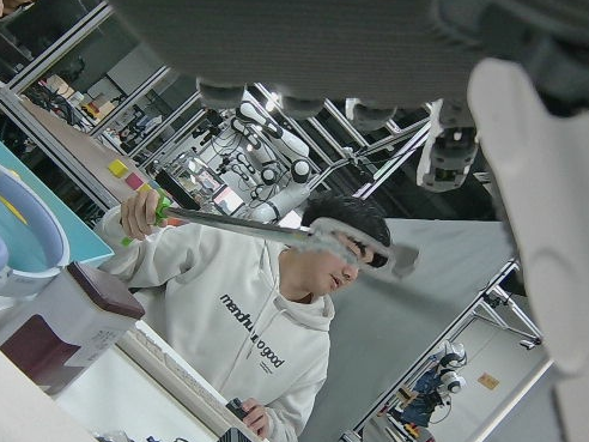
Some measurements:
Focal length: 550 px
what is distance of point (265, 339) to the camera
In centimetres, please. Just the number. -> 122.2
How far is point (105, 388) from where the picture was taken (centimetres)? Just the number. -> 71.1
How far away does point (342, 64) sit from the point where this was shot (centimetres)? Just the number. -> 8.8
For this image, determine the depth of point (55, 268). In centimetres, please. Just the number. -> 52.8
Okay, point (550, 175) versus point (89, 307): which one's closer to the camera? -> point (550, 175)
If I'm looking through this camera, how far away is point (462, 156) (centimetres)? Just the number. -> 17.0
